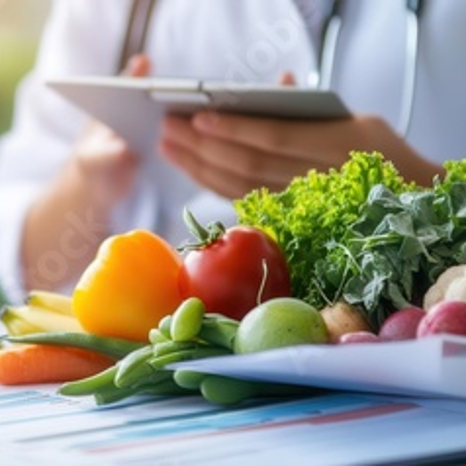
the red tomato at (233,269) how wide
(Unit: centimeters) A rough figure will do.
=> 7
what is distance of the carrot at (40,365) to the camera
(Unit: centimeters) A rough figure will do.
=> 153
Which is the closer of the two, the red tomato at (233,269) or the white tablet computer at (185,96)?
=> red tomato
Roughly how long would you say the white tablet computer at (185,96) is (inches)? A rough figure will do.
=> 10
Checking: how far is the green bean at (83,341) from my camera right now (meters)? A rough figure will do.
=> 1.53
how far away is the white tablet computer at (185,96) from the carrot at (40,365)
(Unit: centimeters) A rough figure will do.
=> 43
